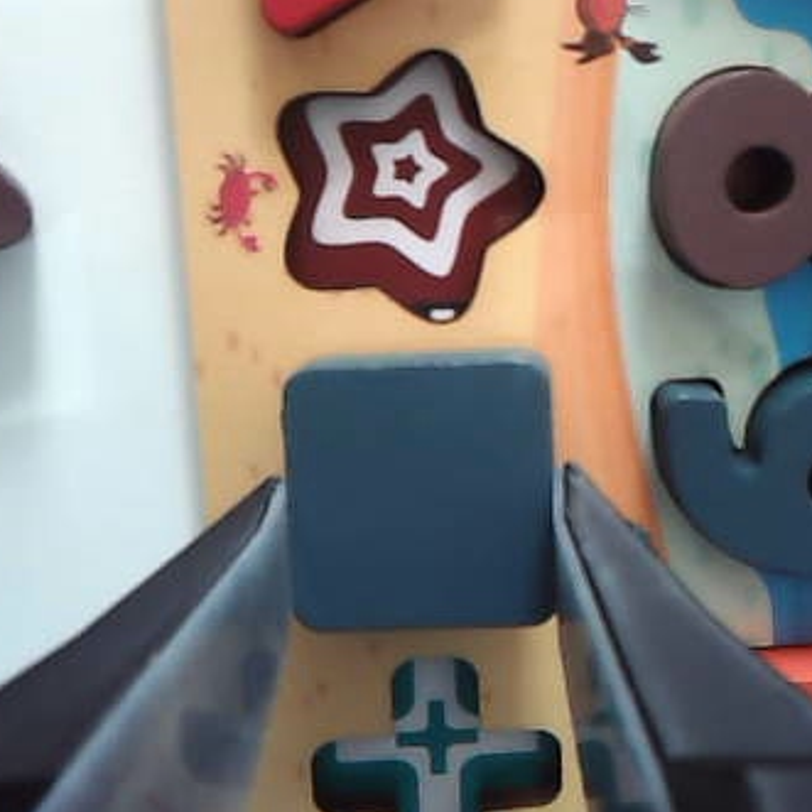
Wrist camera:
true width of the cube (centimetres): 3.2
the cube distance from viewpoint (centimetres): 13.4
